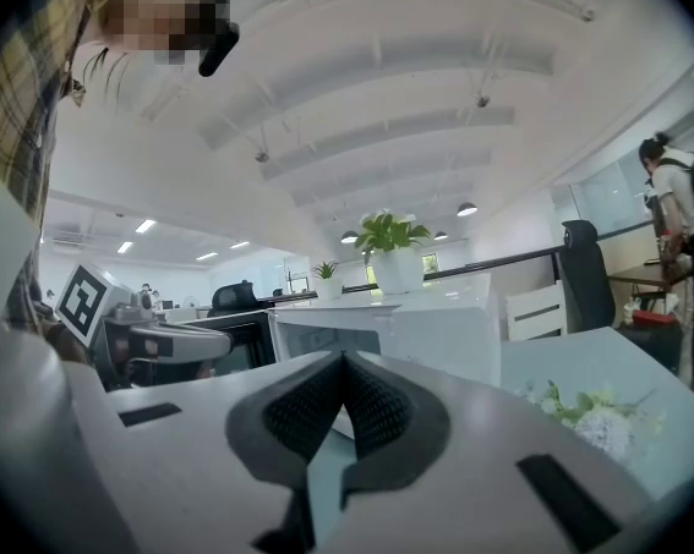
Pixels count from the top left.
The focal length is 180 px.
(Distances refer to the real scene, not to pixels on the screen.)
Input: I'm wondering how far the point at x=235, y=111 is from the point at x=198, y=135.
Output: 2.8 ft
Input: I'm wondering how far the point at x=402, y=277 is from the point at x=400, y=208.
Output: 18.4 ft
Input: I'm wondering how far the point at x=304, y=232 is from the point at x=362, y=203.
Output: 6.5 ft
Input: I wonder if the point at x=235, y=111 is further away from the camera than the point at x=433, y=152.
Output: no
